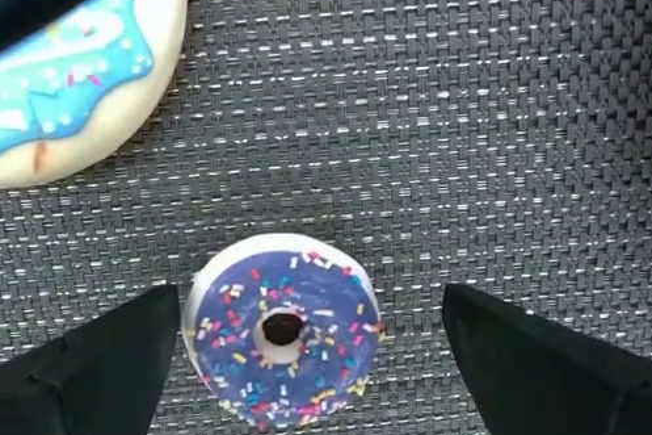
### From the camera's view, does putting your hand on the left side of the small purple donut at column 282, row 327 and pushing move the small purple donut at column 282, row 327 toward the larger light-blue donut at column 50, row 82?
No

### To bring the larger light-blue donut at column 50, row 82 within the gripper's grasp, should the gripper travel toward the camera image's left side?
Yes

